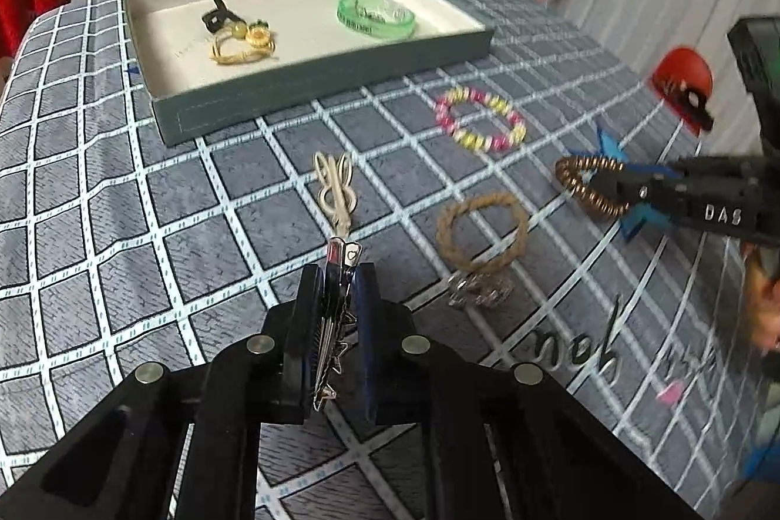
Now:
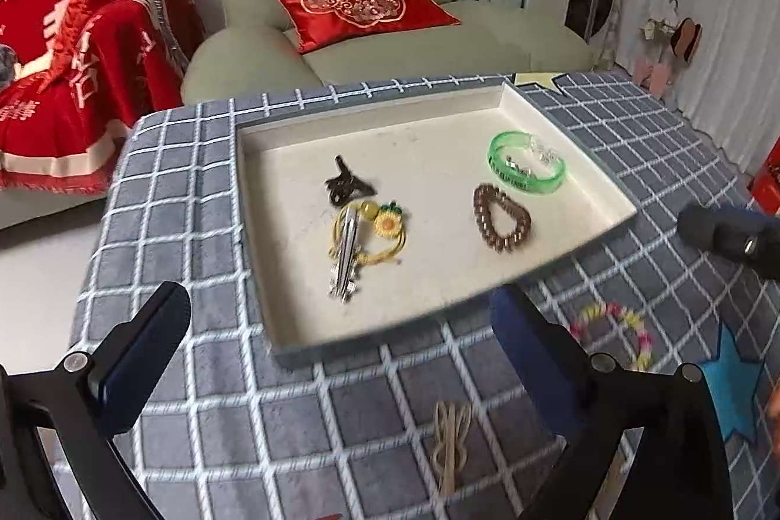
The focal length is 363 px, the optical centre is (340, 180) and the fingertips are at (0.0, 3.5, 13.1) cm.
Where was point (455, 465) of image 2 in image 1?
[346, 206]
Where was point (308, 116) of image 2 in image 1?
out of view
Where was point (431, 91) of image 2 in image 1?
out of view
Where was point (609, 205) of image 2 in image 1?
[459, 27]
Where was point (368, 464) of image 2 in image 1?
[256, 210]
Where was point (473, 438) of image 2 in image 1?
[358, 182]
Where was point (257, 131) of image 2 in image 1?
out of view
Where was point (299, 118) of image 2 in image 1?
out of view
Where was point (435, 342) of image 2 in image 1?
[307, 112]
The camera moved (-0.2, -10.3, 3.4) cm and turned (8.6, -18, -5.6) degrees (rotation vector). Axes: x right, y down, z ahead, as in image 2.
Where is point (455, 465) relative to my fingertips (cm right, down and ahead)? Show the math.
Same point in image 1: (346, 206)
Lens distortion: too large to triangulate
Estimated depth ≈ 13.5 cm
Right of the camera ≈ 5.8 cm
Down from the camera ≈ 14.5 cm
From the fingertips = (right, down, depth) - fingertips = (5.8, 14.5, 13.5) - (0.0, 3.5, 13.1) = (5.8, 11.0, 0.4) cm
Is that point where the fingertips would close? no
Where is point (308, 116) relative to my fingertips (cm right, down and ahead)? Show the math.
Same point in image 1: out of view, so can't triangulate
Estimated depth ≈ 32.2 cm
Right of the camera = (x - centre x) · depth / focal length = (308 - 340) · 32.2 / 363 = -2.8 cm
Down from the camera = (y - centre y) · depth / focal length = (116 - 180) · 32.2 / 363 = -5.7 cm
From the fingertips = (right, down, depth) - fingertips = (-2.8, -5.7, 32.2) - (0.0, 3.5, 13.1) = (-2.8, -9.2, 19.1) cm
Is that point where the fingertips would close? no
